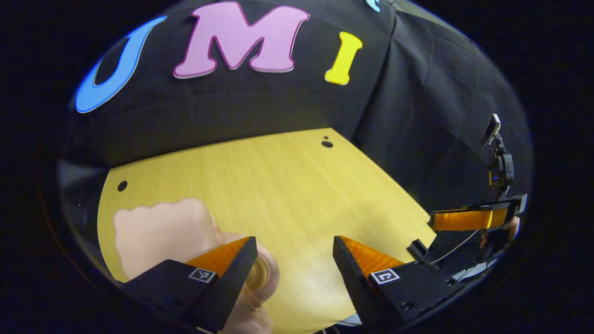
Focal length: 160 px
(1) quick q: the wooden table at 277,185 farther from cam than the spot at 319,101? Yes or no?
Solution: no
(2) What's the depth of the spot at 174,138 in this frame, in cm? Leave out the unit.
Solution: 39.9
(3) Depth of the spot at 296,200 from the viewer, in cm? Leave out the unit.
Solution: 39.3
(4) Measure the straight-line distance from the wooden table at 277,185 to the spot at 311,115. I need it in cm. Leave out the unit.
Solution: 38.0
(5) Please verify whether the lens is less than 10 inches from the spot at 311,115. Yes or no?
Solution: no
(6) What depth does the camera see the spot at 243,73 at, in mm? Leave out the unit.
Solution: 366
